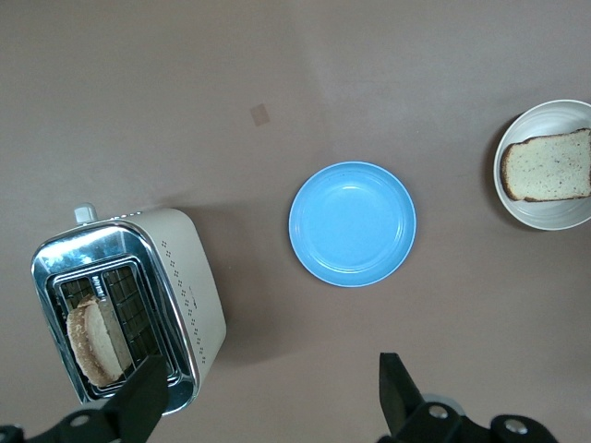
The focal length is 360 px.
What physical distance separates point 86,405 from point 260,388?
298mm

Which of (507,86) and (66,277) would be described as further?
(507,86)

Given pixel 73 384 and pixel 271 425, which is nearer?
pixel 73 384

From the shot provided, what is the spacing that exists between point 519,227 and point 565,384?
29.3 centimetres

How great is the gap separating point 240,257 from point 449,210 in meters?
0.349

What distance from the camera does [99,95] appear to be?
1.827ft

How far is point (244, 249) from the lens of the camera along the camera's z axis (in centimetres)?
58.9

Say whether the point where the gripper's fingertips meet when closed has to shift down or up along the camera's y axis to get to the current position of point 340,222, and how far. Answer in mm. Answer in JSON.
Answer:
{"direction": "up", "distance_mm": 66}

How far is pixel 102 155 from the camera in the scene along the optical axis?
570 millimetres

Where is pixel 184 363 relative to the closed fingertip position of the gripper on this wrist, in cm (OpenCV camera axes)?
(-12.8, 10.4, 26.5)

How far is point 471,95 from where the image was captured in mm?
553

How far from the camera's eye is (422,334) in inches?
23.86

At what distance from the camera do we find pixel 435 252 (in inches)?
23.12

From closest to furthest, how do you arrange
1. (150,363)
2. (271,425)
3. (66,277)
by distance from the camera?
(150,363) < (66,277) < (271,425)

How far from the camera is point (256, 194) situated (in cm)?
57.6

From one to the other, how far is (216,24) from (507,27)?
443mm

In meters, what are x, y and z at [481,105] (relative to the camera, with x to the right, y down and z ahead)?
(0.286, -0.188, 0.555)

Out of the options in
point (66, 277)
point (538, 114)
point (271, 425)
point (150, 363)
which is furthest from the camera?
point (271, 425)

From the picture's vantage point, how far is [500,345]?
1.993ft

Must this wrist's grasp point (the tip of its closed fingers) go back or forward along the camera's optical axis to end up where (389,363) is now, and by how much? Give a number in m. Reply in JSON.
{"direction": "back", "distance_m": 0.026}

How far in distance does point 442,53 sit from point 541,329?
0.485m

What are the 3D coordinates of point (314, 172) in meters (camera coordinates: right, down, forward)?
(0.025, -0.085, 0.571)

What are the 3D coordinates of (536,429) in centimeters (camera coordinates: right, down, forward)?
(6.2, 5.3, 9.3)

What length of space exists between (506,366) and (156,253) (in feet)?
1.966

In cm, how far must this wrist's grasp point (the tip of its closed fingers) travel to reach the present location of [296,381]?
50.2

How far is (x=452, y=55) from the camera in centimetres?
54.6

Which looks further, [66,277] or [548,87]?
[548,87]
